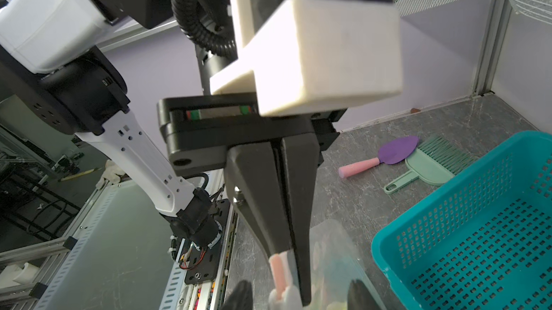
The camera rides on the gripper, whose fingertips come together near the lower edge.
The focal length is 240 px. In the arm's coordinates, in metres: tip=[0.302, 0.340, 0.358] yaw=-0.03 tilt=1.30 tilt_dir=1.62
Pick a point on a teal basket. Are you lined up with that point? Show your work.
Teal basket: at (507, 261)
Spot straight below the gripper: (304, 306)
Gap right in the image ~ 0.245 m
Gap up in the image ~ 0.142 m
Image right, in the arm's axes = (cos(yaw), sin(yaw)) = (cos(-0.03), sin(-0.03)) = (1.000, -0.030)
Image up, in the arm's axes = (-sin(yaw), cos(yaw)) = (0.030, 1.000)
Move = gap right * image right + gap up * image up = 0.245 * (1.000, -0.030) + 0.142 * (0.030, 1.000) = (0.249, 0.135) m
Goal = tip + move = (0.302, 0.340) + (0.249, 0.135) = (0.551, 0.475) m
Length of the move = sqrt(0.249**2 + 0.135**2) = 0.283 m
Lined up (within 0.02 m)? 0.283 >= 0.02, so no
